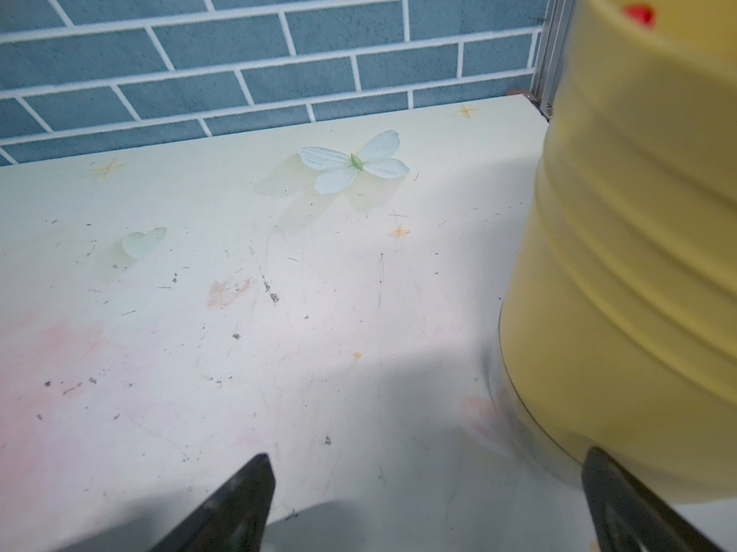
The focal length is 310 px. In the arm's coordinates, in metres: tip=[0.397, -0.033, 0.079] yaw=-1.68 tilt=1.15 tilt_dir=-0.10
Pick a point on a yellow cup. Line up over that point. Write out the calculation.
Yellow cup: pixel (690, 240)
Going straight down, the gripper lands at: (430, 492)
Error right in the image ≈ 0.042 m
Error up in the image ≈ 0.017 m
Image right, in the arm's axes = (cos(yaw), sin(yaw)) = (cos(-1.68), sin(-1.68)) = (-0.109, -0.994)
Image up, in the arm's axes = (-sin(yaw), cos(yaw)) = (0.994, -0.109)
Move = error right * image right + error up * image up = 0.042 * (-0.109, -0.994) + 0.017 * (0.994, -0.109) = (0.012, -0.044) m
Goal = tip + move = (0.397, -0.033) + (0.012, -0.044) = (0.409, -0.077) m
Length of the move = sqrt(0.012^2 + (-0.044)^2) = 0.046 m
Lined up to begin with (within 0.02 m)? 0.046 >= 0.02, so no
